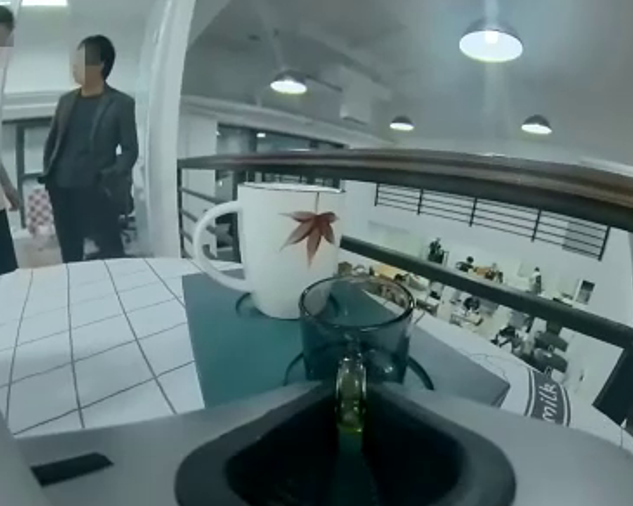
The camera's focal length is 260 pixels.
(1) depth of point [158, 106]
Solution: ~133.8 centimeters
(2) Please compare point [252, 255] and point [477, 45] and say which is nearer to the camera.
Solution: point [252, 255]
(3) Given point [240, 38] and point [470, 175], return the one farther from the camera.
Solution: point [240, 38]
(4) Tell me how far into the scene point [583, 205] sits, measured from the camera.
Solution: ~25.7 centimeters
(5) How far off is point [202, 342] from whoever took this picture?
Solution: ~15.5 centimeters
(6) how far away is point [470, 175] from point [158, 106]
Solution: ~169.1 centimeters
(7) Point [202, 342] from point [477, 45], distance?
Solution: ~246.8 centimeters
